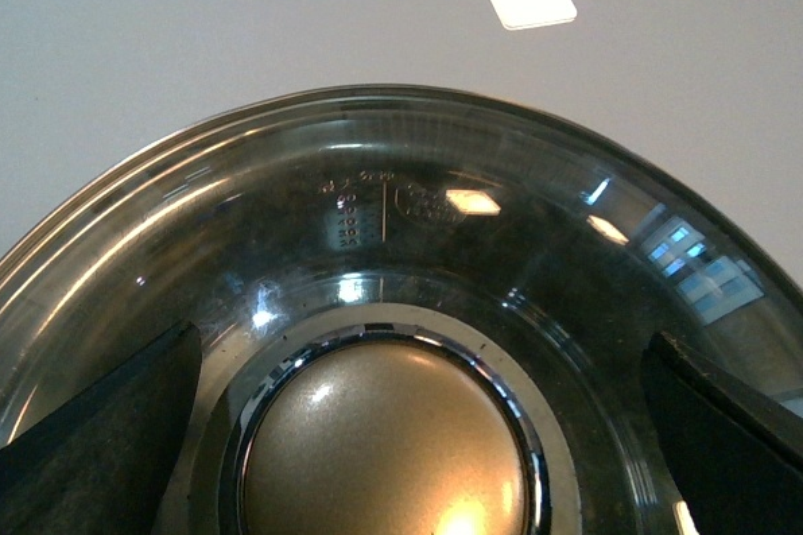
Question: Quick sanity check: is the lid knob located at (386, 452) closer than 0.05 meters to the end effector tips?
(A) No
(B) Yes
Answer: B

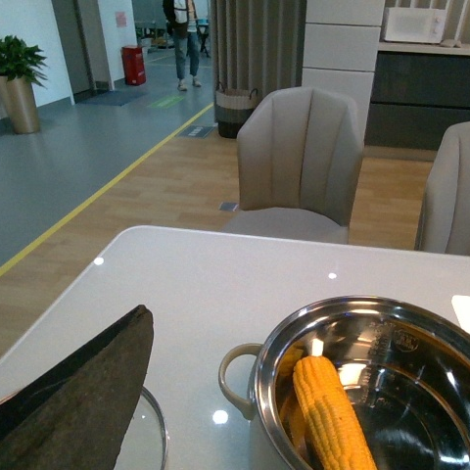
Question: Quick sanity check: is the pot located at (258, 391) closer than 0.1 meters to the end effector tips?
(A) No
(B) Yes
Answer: A

